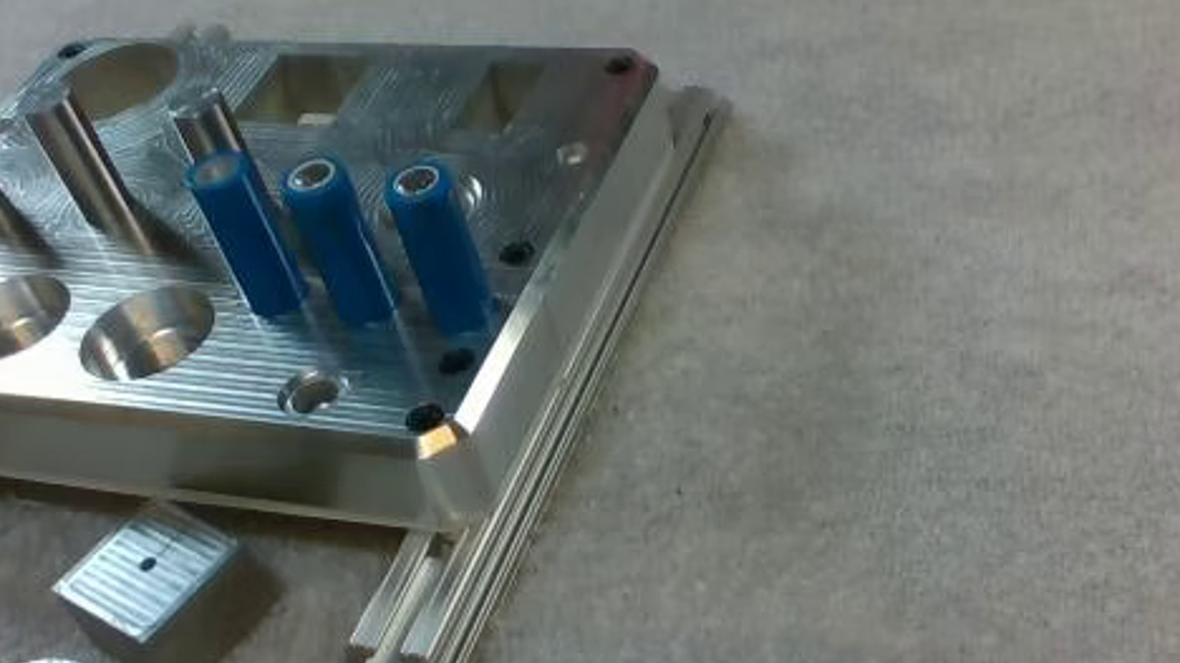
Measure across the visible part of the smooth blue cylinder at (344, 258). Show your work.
Real span: about 4.9 cm
Opposite edges: (305, 160), (370, 321)
Span in pixels = sqrt((370 - 305)^2 + (321 - 160)^2) = 174 px
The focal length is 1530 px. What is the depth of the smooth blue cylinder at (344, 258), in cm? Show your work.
Distance from the camera = focal length * real span / span in pixels = 1530 * 4.9 / 174 = 43.1 cm
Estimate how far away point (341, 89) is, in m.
0.54
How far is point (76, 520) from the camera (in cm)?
48.8
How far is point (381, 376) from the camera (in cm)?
41.9
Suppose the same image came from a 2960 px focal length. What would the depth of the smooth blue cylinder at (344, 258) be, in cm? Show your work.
Distance from the camera = focal length * real span / span in pixels = 2960 * 4.9 / 174 = 83.4 cm
